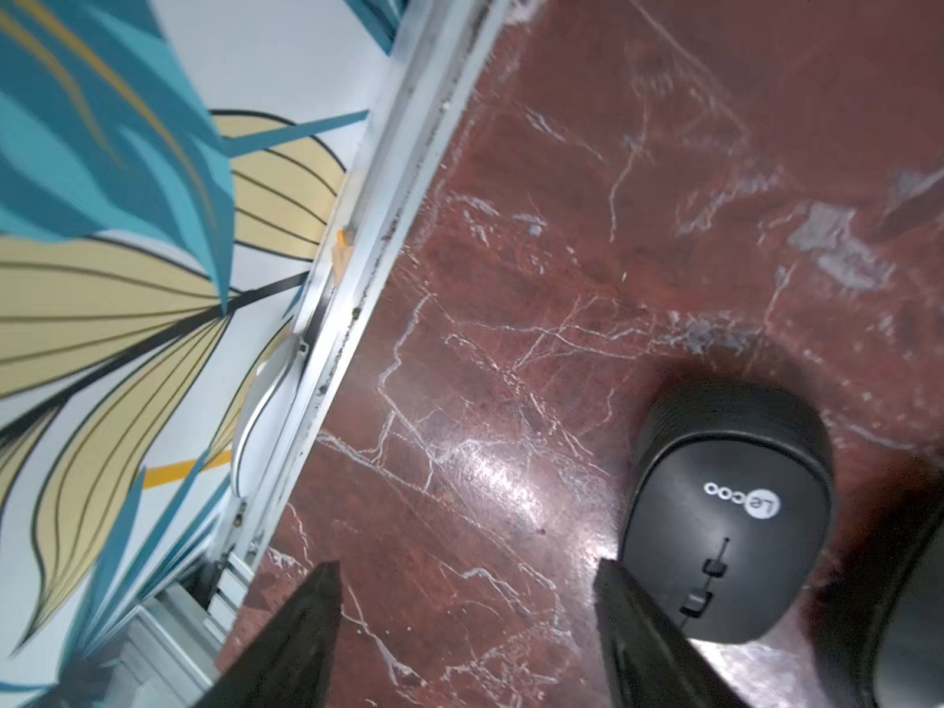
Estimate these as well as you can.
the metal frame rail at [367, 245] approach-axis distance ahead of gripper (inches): 5.7
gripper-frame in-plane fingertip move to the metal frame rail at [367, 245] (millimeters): 51 to the left and 41 up
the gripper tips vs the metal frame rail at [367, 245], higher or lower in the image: lower
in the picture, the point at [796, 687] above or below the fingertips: below
